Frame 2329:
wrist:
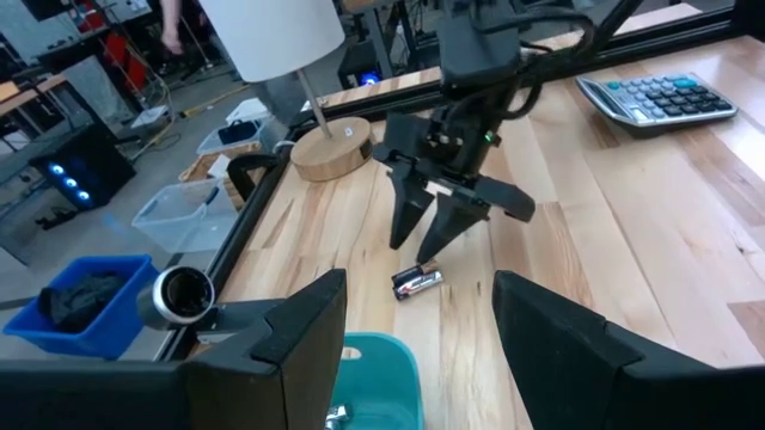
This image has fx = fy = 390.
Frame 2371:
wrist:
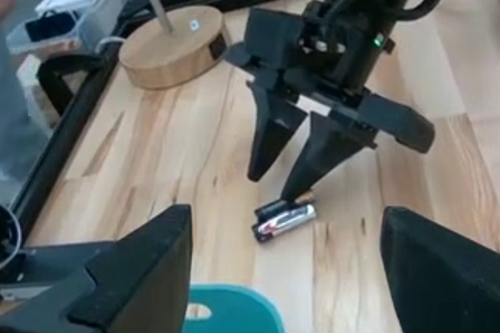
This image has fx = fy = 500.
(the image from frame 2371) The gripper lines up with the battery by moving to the right.
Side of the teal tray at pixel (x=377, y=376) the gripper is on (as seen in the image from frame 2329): right
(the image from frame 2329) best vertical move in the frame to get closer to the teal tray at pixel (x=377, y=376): down
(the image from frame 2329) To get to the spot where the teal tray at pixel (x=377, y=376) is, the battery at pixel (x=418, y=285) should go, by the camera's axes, 3.8cm left, 5.2cm down and 9.3cm back.
